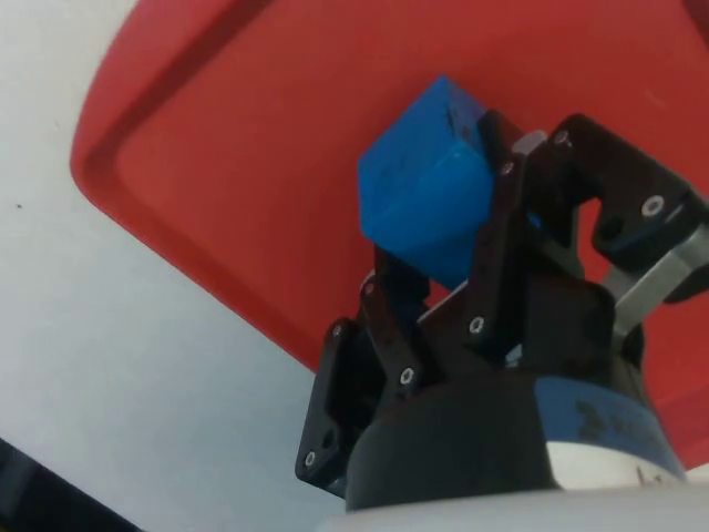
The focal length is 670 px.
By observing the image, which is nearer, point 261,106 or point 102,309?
point 261,106

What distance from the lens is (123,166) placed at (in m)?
0.31

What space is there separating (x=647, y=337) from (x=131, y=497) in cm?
38.7

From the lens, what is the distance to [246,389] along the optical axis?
16.80 inches

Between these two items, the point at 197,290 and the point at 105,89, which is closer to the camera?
the point at 105,89

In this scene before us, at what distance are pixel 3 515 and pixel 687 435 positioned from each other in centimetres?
143.5

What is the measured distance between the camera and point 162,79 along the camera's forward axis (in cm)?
26.5

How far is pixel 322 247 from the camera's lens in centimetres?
34.2

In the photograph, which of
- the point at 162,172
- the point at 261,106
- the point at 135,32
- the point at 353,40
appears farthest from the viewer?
the point at 162,172

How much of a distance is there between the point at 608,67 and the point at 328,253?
0.506 feet

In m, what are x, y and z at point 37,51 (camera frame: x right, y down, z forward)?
(-0.133, -0.094, 0.283)

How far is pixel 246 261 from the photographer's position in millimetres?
351

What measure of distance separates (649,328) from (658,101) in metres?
0.14

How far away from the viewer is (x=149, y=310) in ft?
1.25

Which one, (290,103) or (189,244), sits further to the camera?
(189,244)

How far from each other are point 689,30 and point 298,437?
0.33 metres

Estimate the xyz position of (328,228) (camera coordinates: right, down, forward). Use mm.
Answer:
(-14, -24, 334)

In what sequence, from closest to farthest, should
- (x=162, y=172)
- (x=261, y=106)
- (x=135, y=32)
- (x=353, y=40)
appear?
(x=135, y=32)
(x=353, y=40)
(x=261, y=106)
(x=162, y=172)

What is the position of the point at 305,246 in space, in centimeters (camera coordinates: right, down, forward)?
(-2.6, -1.6, 34.2)

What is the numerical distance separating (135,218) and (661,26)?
24.3cm

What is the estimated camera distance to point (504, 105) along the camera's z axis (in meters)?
0.29

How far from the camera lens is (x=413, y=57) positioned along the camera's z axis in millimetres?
273

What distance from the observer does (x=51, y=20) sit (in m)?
0.27
